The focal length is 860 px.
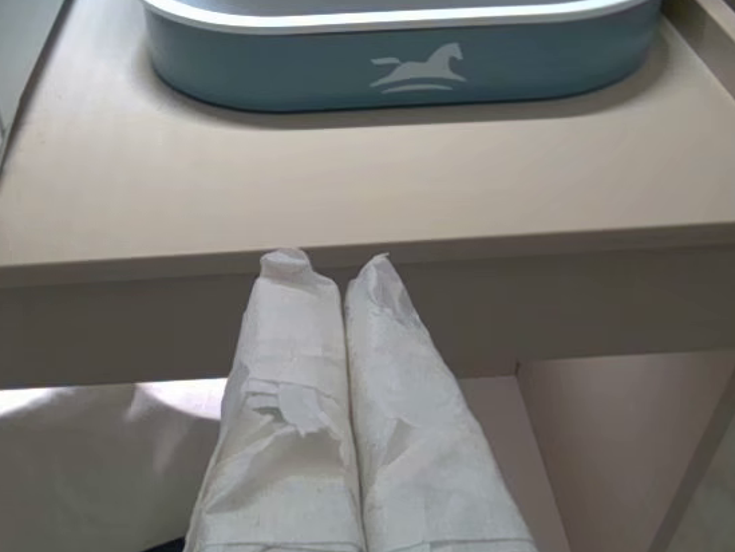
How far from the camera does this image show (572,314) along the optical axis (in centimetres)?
51.3

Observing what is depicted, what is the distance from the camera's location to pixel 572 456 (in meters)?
0.87

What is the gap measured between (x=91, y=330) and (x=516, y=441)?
0.63 metres

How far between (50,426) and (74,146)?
282mm

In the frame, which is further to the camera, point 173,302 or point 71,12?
point 71,12

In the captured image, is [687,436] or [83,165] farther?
[687,436]

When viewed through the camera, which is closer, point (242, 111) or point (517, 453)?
point (242, 111)

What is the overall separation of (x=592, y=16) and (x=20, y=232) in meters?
0.35

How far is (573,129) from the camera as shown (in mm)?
543

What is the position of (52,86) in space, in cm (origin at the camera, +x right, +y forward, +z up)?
(-20.8, 56.9, 12.5)

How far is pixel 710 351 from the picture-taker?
556mm

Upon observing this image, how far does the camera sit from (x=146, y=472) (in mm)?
709

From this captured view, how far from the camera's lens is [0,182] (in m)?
0.49

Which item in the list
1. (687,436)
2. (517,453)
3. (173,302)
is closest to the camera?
(173,302)

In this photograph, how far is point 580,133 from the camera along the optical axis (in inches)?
21.27

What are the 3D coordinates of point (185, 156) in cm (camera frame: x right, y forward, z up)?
(-10.8, 51.2, 7.0)

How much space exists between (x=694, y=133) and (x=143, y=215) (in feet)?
1.05

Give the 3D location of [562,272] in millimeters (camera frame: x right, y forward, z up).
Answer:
(103, 488, 1)

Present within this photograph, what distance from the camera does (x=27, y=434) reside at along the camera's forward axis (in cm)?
69.1

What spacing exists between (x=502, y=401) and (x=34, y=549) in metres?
0.56

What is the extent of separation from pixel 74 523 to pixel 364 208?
445mm

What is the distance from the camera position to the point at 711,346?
1.818 feet

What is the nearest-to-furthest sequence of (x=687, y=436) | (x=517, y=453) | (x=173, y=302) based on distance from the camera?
(x=173, y=302) < (x=687, y=436) < (x=517, y=453)
